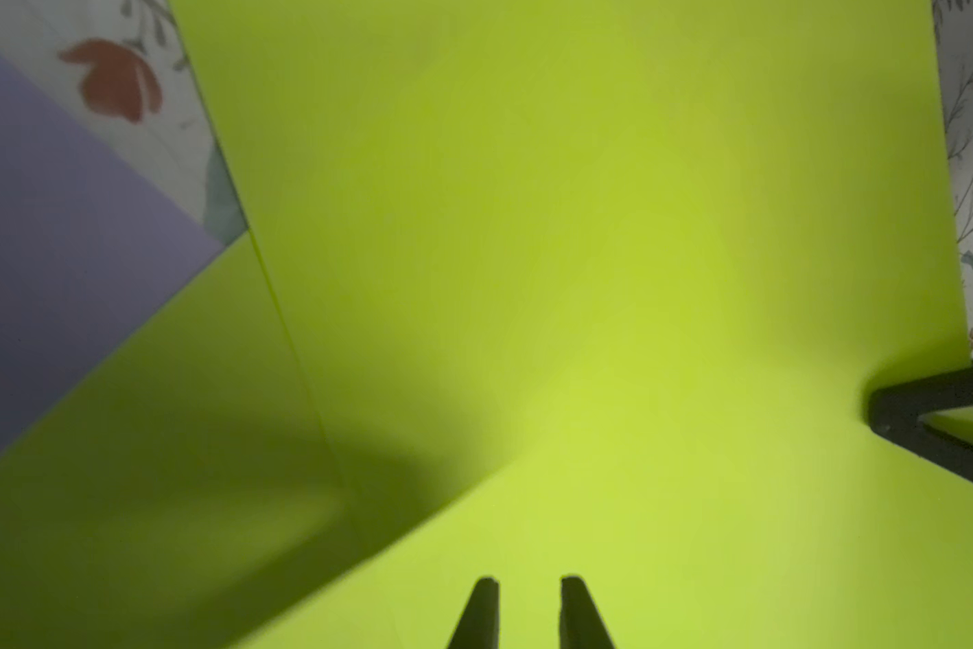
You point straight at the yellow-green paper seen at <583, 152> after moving 14 mm right and 75 mm up.
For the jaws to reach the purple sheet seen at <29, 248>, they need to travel 78 mm left, 67 mm up and 8 mm forward.
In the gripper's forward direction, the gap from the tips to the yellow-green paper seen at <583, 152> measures 60 mm.
